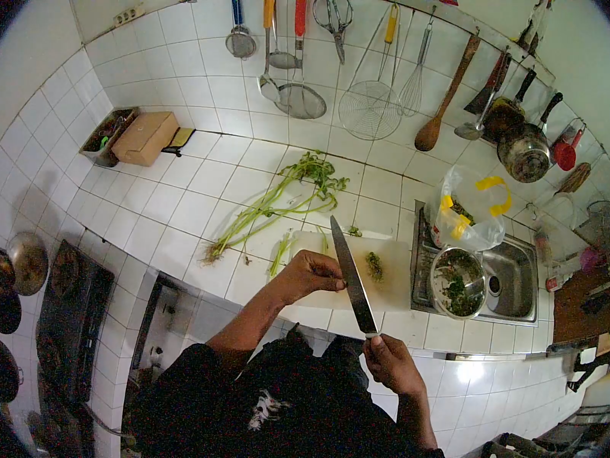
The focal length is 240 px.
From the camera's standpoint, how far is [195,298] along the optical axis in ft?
4.475

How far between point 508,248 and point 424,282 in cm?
66.8

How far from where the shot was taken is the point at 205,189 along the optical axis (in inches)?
31.10

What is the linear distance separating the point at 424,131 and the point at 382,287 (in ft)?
1.637

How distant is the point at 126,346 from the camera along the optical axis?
2.341ft

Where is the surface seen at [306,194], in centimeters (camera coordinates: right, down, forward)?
(0.4, -11.5, 78.8)

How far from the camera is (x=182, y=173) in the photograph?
0.826 m

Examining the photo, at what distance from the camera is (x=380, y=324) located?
629 millimetres

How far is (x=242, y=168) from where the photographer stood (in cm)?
83.8

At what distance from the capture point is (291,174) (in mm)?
818

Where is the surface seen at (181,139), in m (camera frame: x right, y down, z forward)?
(-0.560, -0.401, 0.902)

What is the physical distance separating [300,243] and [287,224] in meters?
0.080

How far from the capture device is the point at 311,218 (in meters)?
0.759

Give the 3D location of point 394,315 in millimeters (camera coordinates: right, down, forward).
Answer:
(267, 260, 636)

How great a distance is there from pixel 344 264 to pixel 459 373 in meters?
1.800

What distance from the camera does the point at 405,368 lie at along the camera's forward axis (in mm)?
291

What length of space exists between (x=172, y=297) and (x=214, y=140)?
94.3cm

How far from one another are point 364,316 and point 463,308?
52.9cm
